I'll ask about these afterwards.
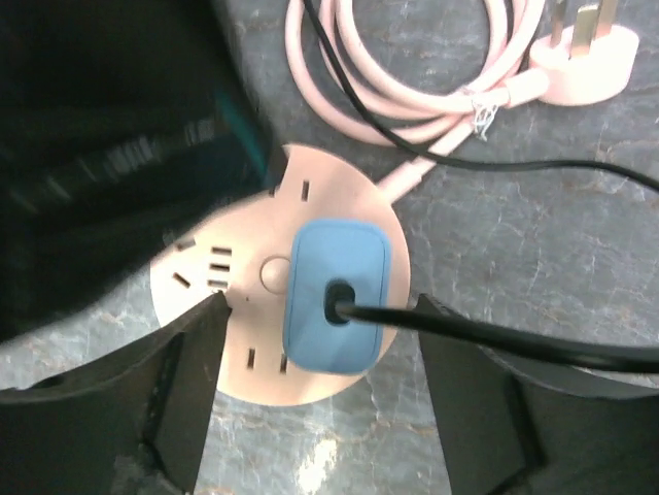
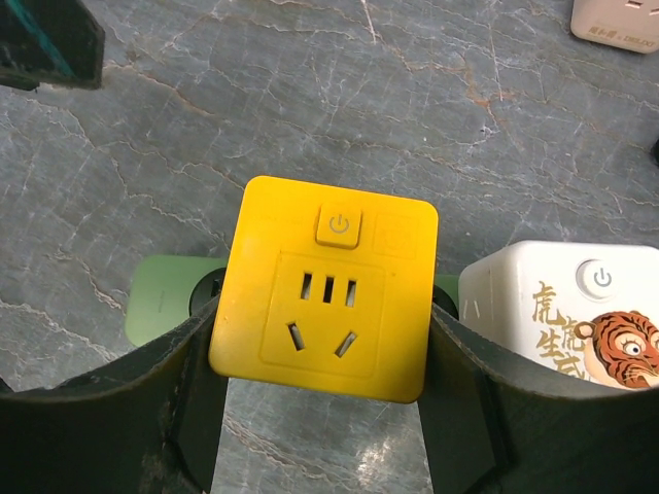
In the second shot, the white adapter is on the right.
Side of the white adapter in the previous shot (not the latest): right.
